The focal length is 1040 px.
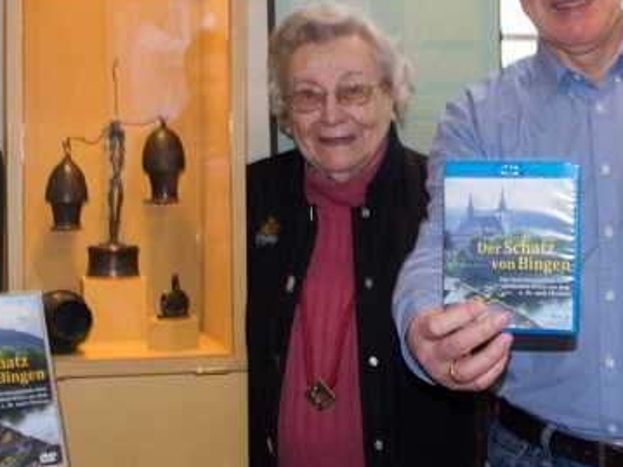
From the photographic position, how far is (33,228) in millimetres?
2702

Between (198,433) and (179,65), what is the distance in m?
1.02

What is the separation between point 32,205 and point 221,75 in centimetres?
61

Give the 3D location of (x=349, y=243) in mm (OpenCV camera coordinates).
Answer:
(95, 26, 2627)

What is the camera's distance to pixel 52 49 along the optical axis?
9.12 ft

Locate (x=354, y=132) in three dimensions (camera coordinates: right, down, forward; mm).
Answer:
(110, -256, 2639)

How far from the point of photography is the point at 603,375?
2074 millimetres

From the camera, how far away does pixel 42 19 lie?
270cm

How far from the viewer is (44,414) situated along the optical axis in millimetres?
1837

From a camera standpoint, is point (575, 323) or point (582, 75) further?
point (582, 75)

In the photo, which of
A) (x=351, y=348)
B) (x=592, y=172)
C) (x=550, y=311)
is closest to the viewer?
(x=550, y=311)

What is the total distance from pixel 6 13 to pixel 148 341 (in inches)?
37.3

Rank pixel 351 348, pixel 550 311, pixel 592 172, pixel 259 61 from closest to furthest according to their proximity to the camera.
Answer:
pixel 550 311
pixel 592 172
pixel 351 348
pixel 259 61

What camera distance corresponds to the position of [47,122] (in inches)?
110

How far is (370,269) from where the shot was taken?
254 cm

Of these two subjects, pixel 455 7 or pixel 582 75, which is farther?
pixel 455 7

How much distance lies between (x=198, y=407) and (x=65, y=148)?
793mm

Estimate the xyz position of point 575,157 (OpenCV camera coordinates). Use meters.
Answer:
(0.54, -0.16, 2.16)

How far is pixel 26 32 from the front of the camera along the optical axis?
2.66m

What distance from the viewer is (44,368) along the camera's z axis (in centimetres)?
186

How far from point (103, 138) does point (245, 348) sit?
737 mm

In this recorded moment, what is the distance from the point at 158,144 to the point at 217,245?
35 centimetres

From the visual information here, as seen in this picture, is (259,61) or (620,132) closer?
(620,132)
